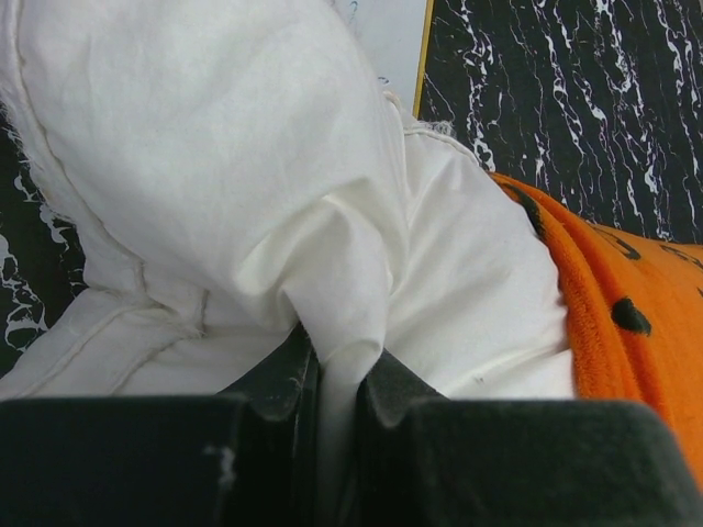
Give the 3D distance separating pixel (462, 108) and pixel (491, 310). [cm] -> ~36.5 cm
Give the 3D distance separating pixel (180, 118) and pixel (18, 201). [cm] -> ~23.3 cm
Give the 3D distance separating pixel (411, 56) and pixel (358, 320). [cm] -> ~30.5 cm
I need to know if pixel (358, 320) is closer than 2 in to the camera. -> no
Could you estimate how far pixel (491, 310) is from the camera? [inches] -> ~6.3 in
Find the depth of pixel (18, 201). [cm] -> ~29.1 cm
